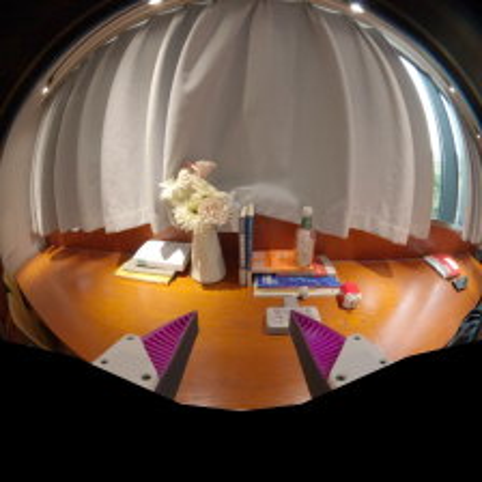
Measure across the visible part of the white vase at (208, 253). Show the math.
True span ≈ 9.4 cm
Edge pixels: (192, 253), (220, 253)
Span in the image = 220 - 192 = 28 px
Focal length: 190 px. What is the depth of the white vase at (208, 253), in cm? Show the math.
Depth = focal length · true span / span in the image = 190 · 9.4 / 28 = 63.8 cm
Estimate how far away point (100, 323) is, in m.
0.40
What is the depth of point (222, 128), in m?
0.59
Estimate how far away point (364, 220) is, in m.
0.64
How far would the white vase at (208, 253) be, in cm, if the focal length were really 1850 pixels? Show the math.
Depth = focal length · true span / span in the image = 1850 · 9.4 / 28 = 621.1 cm
